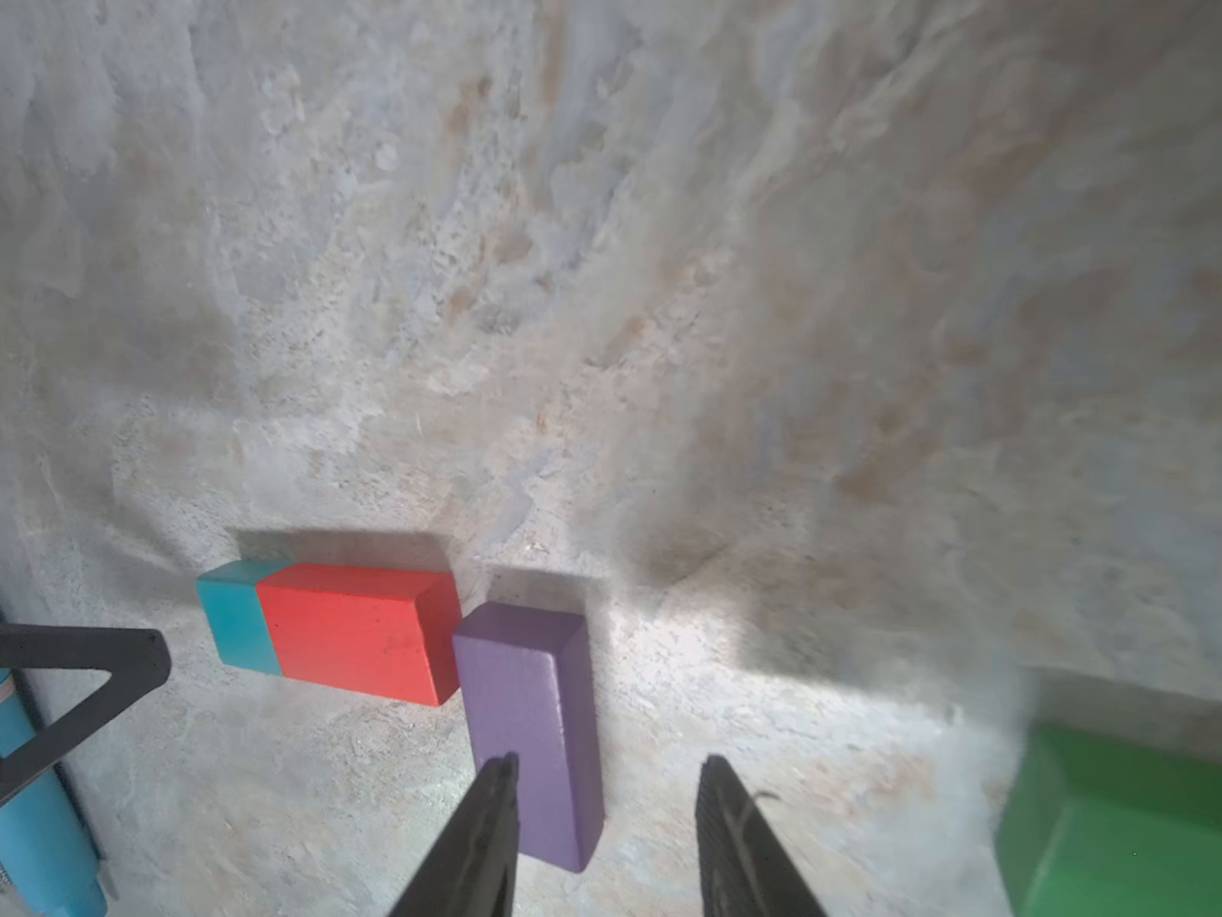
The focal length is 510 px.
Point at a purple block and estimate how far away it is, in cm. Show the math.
Pixel: (518, 684)
Edges: (471, 742), (597, 730)
Span in the image = sqrt((597 - 471)^2 + (742 - 730)^2) = 127 px
True span: about 3.2 cm
Depth = focal length * true span / span in the image = 510 * 3.2 / 127 = 12.9 cm
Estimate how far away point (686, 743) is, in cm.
12.6
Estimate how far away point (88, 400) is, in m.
0.192
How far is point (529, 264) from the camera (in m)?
0.109
